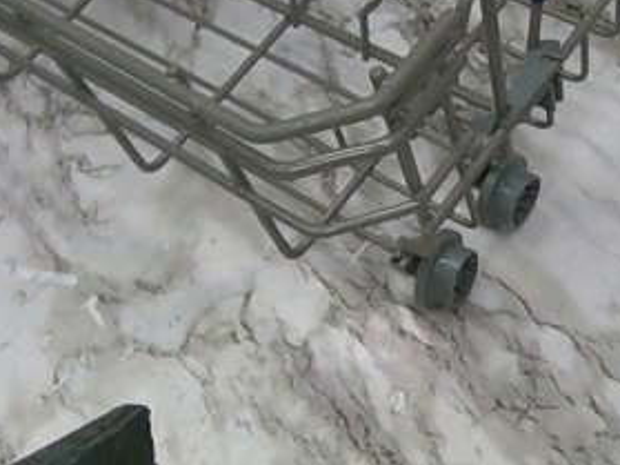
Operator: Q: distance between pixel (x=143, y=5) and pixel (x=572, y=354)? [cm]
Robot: roughly 31.9 cm
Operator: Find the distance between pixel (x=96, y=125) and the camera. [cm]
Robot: roughly 49.6 cm
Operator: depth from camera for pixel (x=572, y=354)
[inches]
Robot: roughly 14.2 in
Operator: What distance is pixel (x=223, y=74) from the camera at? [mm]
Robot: roughly 490 mm
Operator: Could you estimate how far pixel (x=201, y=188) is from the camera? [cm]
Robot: roughly 45.6 cm
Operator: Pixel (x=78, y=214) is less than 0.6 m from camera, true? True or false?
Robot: true
